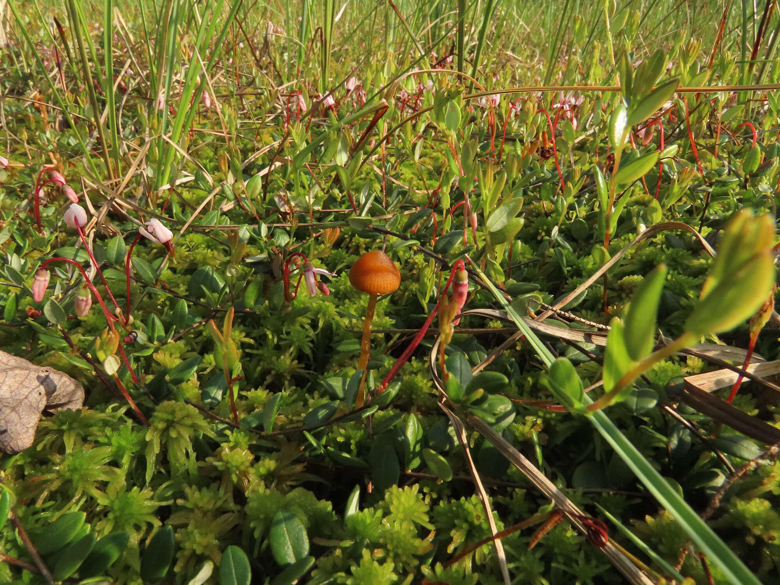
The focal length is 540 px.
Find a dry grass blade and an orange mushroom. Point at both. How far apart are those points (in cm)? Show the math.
Dry grass blade: pixel (622, 253), depth ≈ 11.8 cm
Orange mushroom: pixel (373, 284), depth ≈ 10.0 cm
Offset in the image plane ≈ 5.4 cm
Depth offset = 11.8 - 10.0 = 1.8 cm
Total distance = √(offset in the image plane² + depth offset²) = √(5.4² + 1.8²) = 5.7 cm
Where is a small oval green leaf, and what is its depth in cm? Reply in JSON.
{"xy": [288, 538], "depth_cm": 9.1}
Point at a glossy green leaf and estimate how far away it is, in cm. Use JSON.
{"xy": [643, 314], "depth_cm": 5.6}
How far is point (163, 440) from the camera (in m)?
0.111
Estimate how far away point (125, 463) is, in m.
0.107
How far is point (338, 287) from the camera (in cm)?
15.9
